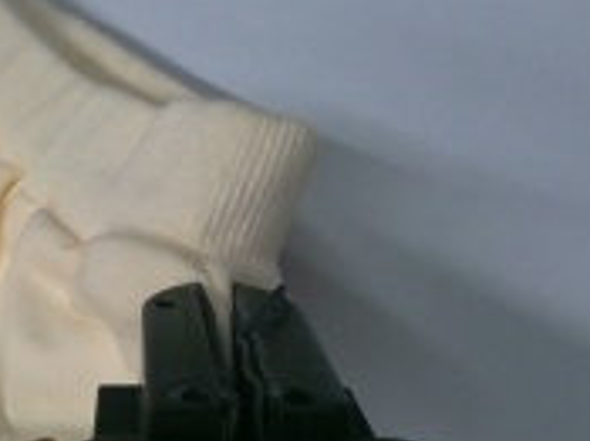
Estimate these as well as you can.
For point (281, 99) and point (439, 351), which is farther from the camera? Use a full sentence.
Checking point (281, 99) against point (439, 351), the farther from the camera turns out to be point (281, 99).

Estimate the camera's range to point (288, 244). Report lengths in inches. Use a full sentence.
From the viewpoint of this photo, point (288, 244) is 6.6 inches away.

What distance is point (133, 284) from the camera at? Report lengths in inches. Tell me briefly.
The scene depth at point (133, 284) is 5.0 inches.

